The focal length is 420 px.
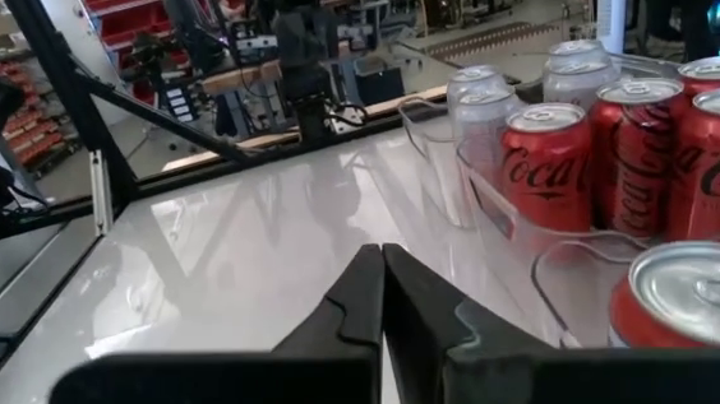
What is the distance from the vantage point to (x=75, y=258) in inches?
23.20

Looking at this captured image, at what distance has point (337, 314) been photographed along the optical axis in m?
0.069

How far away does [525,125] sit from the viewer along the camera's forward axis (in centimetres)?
30.5

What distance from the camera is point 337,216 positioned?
508 mm

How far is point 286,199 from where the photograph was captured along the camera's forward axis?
58.8 cm

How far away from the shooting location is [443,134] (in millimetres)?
656

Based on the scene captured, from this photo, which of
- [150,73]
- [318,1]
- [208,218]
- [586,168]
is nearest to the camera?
[586,168]

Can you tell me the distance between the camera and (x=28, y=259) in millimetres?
629

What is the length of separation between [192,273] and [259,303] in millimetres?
121

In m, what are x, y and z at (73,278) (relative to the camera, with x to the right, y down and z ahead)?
(-0.379, 0.101, 0.528)

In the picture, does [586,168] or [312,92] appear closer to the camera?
[586,168]

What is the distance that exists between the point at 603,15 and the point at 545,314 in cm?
333.4

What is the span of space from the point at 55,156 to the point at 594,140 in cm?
372.9

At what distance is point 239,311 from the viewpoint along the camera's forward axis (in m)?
0.388

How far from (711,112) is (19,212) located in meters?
1.039

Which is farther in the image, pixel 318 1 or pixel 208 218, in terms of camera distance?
pixel 208 218

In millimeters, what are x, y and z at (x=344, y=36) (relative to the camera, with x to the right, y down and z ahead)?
(-21, -211, 523)

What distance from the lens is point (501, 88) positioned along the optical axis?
1.313 feet

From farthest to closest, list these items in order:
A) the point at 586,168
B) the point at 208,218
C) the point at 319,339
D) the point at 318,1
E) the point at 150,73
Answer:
the point at 150,73 → the point at 208,218 → the point at 318,1 → the point at 586,168 → the point at 319,339

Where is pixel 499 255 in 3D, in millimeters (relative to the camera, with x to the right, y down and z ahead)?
(125, 48, 377)

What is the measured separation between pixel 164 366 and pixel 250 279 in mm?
414

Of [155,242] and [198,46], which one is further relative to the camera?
[198,46]

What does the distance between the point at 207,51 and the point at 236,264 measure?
1949 mm
